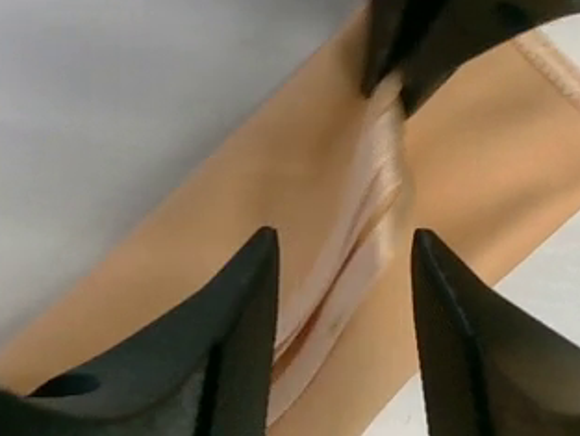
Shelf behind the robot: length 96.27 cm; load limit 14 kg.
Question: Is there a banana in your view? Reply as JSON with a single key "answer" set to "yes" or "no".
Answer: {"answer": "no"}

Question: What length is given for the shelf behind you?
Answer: 96.27 cm

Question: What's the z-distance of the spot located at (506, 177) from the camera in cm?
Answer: 21 cm

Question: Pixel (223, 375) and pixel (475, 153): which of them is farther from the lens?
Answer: pixel (475, 153)

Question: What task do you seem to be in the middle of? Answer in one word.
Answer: Folding

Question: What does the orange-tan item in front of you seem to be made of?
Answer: It seems to be made of fabric.

